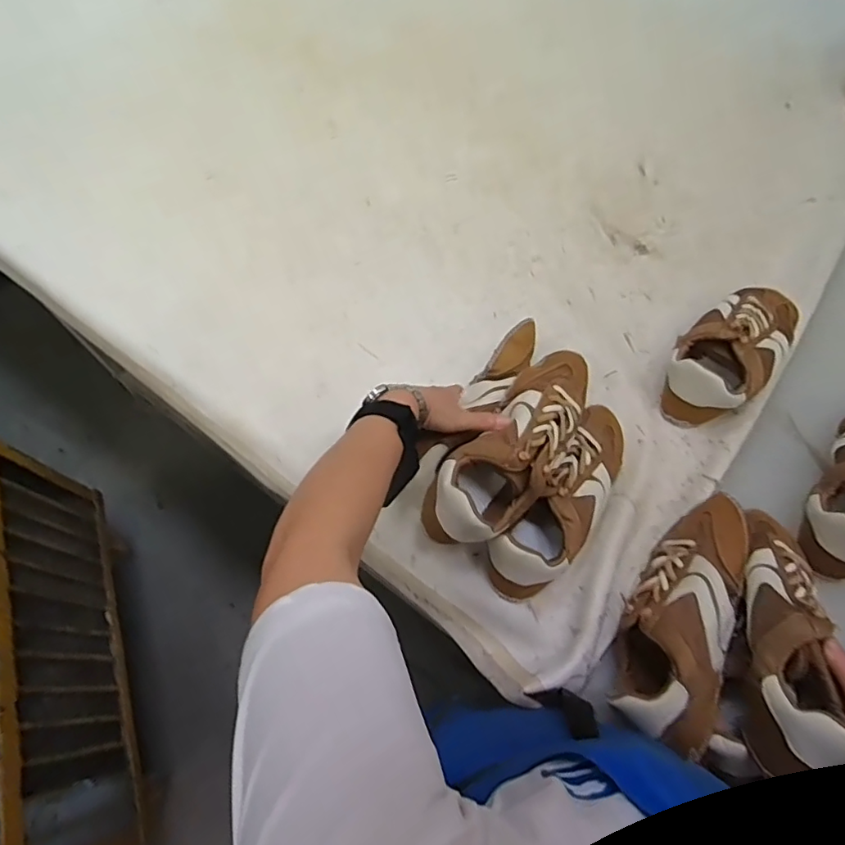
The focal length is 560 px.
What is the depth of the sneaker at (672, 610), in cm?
53.6
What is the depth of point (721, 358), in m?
0.645
